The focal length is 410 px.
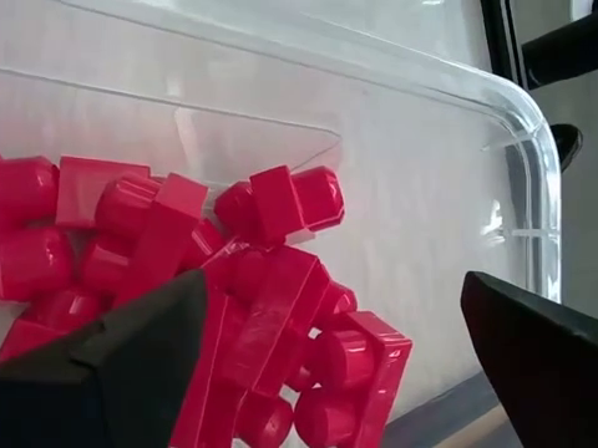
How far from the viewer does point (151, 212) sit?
167 millimetres

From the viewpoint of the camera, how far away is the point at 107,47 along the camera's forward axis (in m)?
0.220

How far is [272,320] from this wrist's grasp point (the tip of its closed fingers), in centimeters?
8.0

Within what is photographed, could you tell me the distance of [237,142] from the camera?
9.89 inches

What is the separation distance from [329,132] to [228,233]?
4.32 inches

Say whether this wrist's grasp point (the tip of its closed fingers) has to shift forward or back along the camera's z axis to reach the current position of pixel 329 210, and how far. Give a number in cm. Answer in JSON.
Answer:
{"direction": "forward", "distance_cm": 8.5}

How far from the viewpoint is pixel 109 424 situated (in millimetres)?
61

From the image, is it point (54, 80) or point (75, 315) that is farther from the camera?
point (54, 80)

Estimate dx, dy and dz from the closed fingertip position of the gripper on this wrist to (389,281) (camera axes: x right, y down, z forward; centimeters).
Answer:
(5.7, 2.4, 19.2)

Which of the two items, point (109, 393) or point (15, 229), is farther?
point (15, 229)

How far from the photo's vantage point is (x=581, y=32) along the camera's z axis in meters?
1.104

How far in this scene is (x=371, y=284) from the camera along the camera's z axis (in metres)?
0.293

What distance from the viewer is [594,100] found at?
1.930m

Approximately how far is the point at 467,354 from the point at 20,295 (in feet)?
1.038

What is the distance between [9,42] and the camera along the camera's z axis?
199mm

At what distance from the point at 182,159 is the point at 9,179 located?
9.0 cm

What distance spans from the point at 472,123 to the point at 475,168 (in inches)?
1.52

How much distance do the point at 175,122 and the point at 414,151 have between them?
7.13 inches

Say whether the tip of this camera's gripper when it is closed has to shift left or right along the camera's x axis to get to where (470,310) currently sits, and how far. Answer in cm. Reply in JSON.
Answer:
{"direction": "right", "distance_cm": 3.6}

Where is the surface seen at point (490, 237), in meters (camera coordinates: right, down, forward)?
(0.166, 0.011, 0.351)

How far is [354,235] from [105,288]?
168mm

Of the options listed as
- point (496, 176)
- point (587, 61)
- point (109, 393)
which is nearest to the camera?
point (109, 393)

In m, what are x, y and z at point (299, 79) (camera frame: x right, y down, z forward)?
(0.000, -0.098, 0.273)

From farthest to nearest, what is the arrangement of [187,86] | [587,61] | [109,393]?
[587,61], [187,86], [109,393]

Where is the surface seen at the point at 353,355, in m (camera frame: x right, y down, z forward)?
(0.024, 0.058, 0.179)

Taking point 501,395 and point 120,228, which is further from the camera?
point 120,228

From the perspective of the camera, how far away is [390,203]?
0.996 ft
